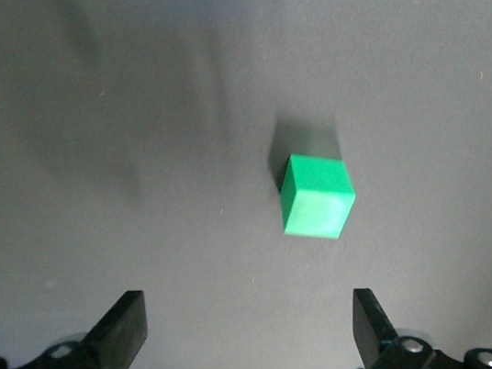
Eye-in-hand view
i need the depth for the green cube at (318,198)
8.0 in

Which way is the green cube at (318,198) from the fingertips, left or right, and how far?
right 1.4 in

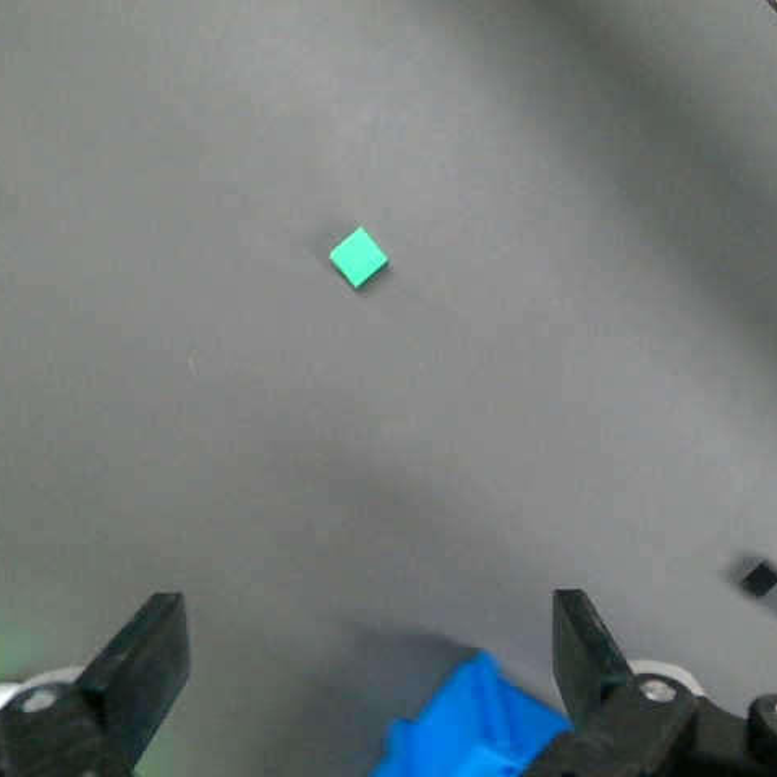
i need the depth for the green cube
21.2 in

Which way is the green cube from the fingertips, left or right, and how far?
left 1.4 in

